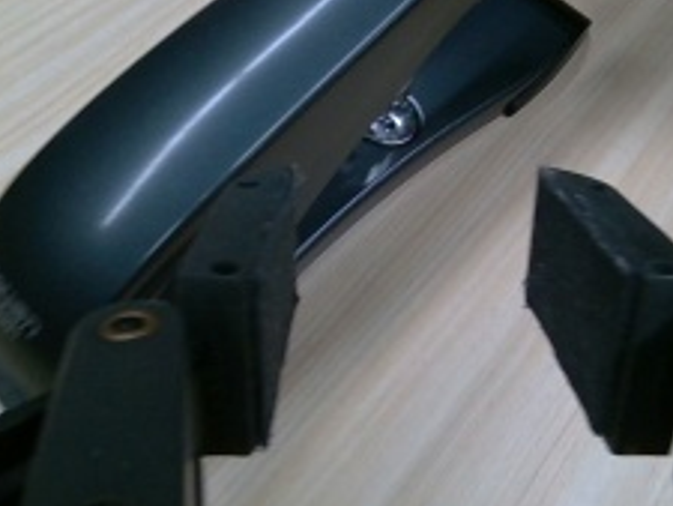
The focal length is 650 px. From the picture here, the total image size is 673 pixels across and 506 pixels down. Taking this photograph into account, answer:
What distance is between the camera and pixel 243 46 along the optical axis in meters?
0.143

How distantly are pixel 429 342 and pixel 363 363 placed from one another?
21 mm

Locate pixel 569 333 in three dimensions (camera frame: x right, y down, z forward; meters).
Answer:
(0.034, 0.012, 0.094)

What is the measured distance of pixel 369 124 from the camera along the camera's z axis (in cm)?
16.4

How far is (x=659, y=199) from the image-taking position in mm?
222

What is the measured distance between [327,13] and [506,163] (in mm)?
104

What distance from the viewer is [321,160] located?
0.516 feet

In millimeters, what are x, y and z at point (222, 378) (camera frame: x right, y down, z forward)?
(-14, 15, 81)

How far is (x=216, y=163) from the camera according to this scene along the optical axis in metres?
0.138

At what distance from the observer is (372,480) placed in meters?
0.175

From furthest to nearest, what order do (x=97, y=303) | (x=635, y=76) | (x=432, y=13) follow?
(x=635, y=76), (x=432, y=13), (x=97, y=303)

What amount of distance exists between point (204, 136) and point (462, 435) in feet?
0.353

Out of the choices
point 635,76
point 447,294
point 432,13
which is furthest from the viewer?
point 635,76

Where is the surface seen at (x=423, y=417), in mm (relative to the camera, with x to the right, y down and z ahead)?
(25, 46, 184)

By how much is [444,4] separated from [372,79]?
27mm

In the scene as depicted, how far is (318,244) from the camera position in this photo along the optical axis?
0.200 meters

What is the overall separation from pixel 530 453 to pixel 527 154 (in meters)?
0.103

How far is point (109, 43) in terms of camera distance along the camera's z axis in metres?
0.237

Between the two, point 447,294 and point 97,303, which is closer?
point 97,303

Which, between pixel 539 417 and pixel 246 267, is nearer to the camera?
pixel 246 267

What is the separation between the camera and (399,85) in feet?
0.540

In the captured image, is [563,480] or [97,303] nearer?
[97,303]

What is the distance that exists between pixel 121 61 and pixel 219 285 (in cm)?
18.4
